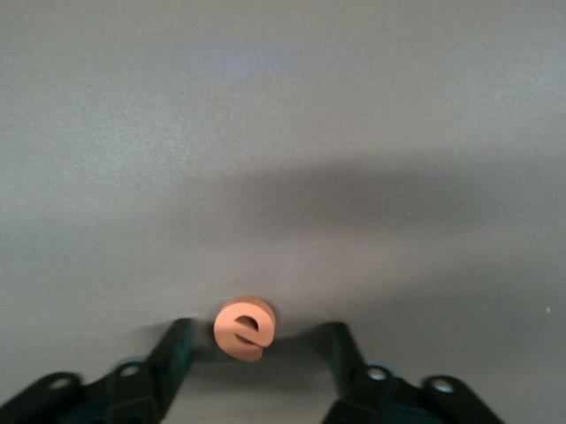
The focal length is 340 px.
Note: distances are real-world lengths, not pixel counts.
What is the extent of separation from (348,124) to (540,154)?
0.262 feet

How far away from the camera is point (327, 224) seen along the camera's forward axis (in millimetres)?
144

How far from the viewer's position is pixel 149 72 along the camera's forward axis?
138 mm

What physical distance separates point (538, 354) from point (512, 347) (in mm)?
12

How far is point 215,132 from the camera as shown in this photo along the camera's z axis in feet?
0.462

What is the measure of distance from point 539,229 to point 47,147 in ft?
0.690

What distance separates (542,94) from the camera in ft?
0.444

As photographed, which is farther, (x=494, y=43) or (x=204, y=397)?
(x=204, y=397)

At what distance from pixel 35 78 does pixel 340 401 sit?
6.53 inches

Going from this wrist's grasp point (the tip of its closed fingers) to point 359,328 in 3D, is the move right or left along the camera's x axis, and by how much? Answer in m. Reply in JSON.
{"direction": "right", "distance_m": 0.043}

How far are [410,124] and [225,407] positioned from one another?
0.491 feet

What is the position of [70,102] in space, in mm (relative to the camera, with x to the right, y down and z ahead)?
(-89, -46, 141)

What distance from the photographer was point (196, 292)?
0.150 meters

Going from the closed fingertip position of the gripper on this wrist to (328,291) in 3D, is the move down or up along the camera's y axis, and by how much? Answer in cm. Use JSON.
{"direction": "up", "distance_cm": 2.6}

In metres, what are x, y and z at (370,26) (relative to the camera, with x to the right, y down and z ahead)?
(0.033, -0.074, 0.134)

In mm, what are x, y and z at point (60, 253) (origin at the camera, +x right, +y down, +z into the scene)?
(-99, 17, 149)

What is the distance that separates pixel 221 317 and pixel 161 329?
0.103 ft

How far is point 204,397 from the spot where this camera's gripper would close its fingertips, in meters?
0.037

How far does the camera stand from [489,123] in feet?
0.451

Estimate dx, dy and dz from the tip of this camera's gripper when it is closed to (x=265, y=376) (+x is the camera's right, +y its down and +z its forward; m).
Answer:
(0.002, 0.014, -0.010)

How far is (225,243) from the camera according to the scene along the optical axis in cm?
14.7

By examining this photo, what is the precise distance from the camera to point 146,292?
0.150 m

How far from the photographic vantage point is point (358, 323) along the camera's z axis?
0.491ft
